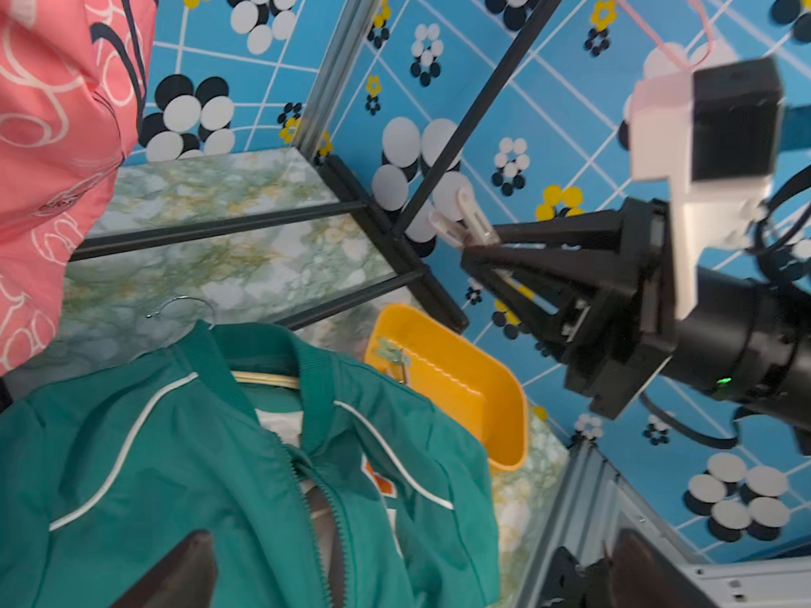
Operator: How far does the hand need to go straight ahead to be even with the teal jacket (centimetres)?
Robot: about 14.1 cm
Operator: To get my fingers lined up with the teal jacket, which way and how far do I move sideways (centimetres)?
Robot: left by 16.6 cm
